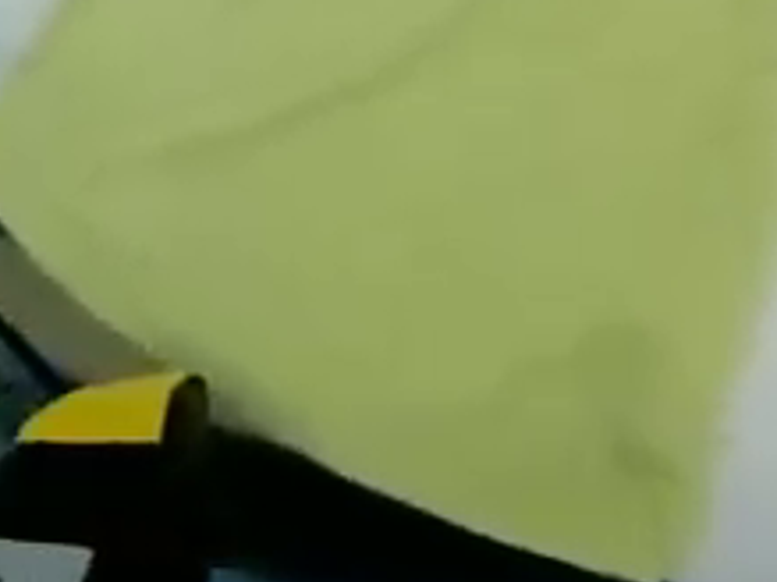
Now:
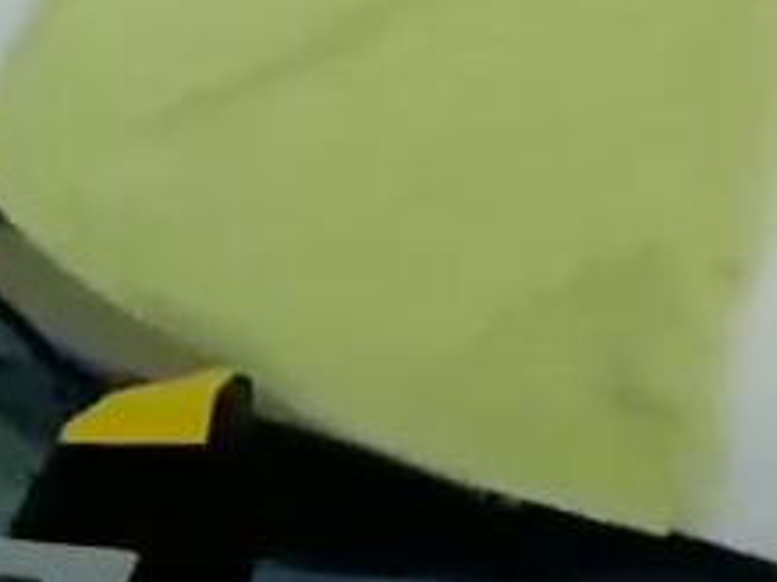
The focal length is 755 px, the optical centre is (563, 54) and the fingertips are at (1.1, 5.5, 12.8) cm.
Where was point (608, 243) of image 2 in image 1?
[613, 306]
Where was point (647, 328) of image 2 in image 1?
[649, 390]
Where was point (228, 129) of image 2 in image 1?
[243, 169]
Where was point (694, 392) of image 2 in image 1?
[691, 452]
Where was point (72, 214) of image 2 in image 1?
[83, 241]
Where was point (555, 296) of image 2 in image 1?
[562, 357]
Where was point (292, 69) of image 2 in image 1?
[307, 113]
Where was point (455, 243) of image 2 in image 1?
[467, 301]
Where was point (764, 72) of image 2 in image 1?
[772, 146]
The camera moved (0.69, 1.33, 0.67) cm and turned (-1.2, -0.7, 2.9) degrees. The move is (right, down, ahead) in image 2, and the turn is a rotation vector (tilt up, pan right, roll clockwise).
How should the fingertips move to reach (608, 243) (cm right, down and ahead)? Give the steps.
Same point in image 1: (613, 306)
Lens distortion: too large to triangulate
Depth by eye ≈ 16.3 cm
Right of the camera = (x − centre x) × depth / focal length = (608 − 563) × 16.3 / 755 = 1.0 cm
Down from the camera = (y − centre y) × depth / focal length = (243 − 54) × 16.3 / 755 = 4.1 cm
Offset = (right, down, depth) − fingertips = (1.0, 4.1, 16.3) − (1.1, 5.5, 12.8) = (-0.1, -1.4, 3.5) cm
Between the fingers? no
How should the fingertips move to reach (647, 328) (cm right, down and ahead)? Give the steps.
Same point in image 1: (649, 390)
Lens distortion: too large to triangulate
Depth by eye ≈ 14.9 cm
Right of the camera ≈ 1.7 cm
Down from the camera ≈ 5.7 cm
Offset = (right, down, depth) − fingertips = (1.7, 5.7, 14.9) − (1.1, 5.5, 12.8) = (0.6, 0.2, 2.1) cm
Between the fingers? no
